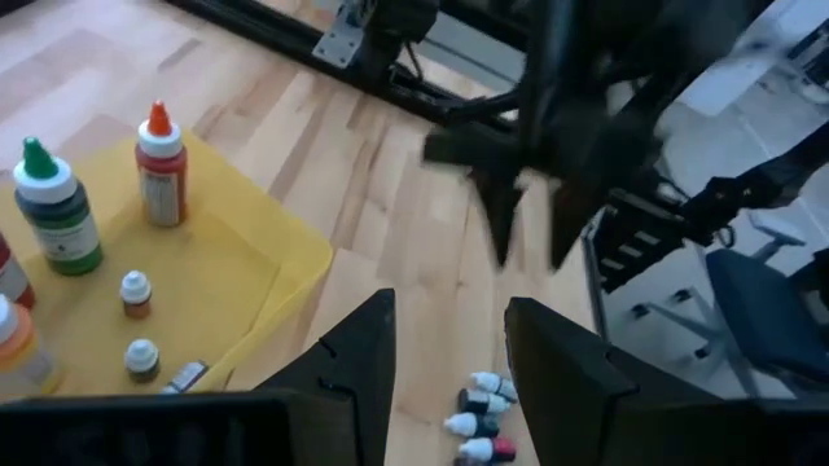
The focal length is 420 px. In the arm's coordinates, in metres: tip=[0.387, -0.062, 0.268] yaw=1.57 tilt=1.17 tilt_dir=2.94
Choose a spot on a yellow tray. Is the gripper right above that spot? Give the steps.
Yellow tray: pixel (235, 266)
Spot straight below the gripper: below the picture
Gap right in the picture ≈ -0.078 m
Gap up in the picture ≈ 0.177 m
Picture right, in the arm's axes = (cos(yaw), sin(yaw)) = (cos(1.57), sin(1.57)) = (0.001, 1.000)
Picture up, in the arm's axes = (-sin(yaw), cos(yaw)) = (-1.000, 0.001)
Move = gap right * picture right + gap up * picture up = -0.078 * (0.001, 1.000) + 0.177 * (-1.000, 0.001) = (-0.177, -0.078) m
New position = tip + move = (0.387, -0.062) + (-0.177, -0.078) = (0.210, -0.140) m
Length of the move = sqrt((-0.177)^2 + (-0.078)^2) = 0.193 m
Lined up (within 0.02 m)? 0.193 >= 0.02, so no
